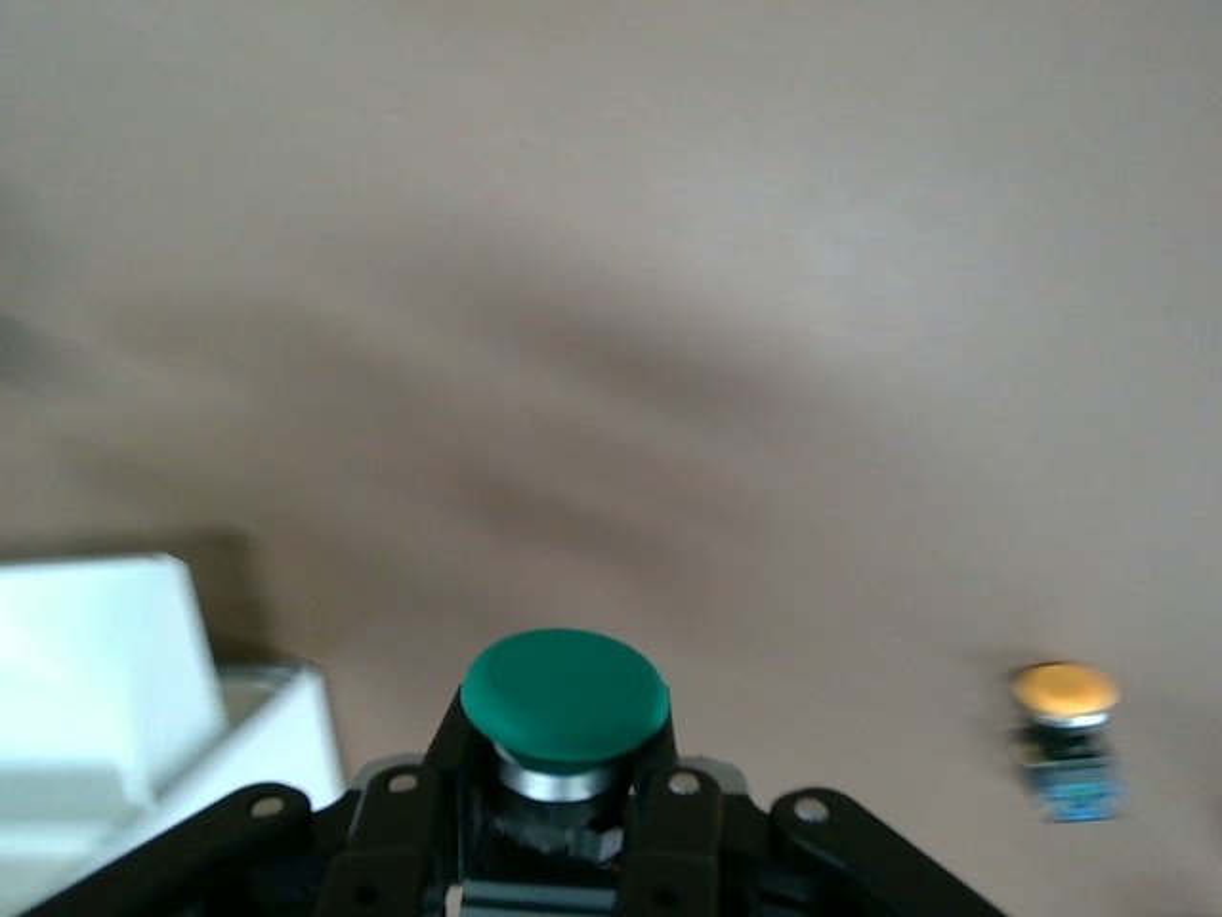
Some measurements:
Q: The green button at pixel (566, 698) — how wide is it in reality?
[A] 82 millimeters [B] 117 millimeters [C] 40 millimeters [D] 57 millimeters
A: [C] 40 millimeters
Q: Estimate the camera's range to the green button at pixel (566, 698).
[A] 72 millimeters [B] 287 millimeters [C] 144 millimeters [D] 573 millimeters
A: [C] 144 millimeters
